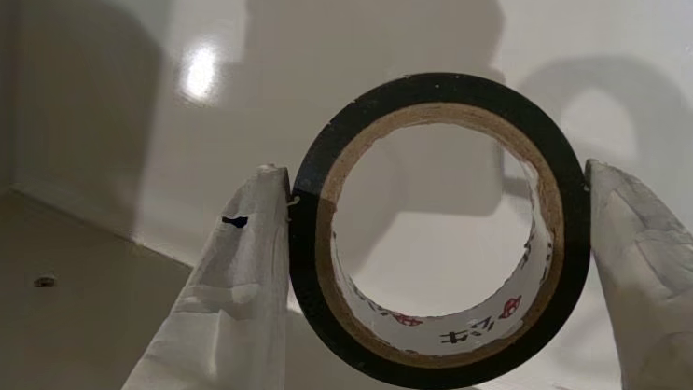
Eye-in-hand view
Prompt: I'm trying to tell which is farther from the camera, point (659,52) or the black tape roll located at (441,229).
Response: The black tape roll located at (441,229), it's more distant.

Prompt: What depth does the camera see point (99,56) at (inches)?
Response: 10.3 inches or so.

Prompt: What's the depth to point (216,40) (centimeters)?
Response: Estimated at 24.6 centimeters.

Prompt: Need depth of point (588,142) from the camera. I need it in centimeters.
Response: Estimated at 22.2 centimeters.

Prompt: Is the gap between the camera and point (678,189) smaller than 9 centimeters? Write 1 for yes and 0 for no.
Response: 0

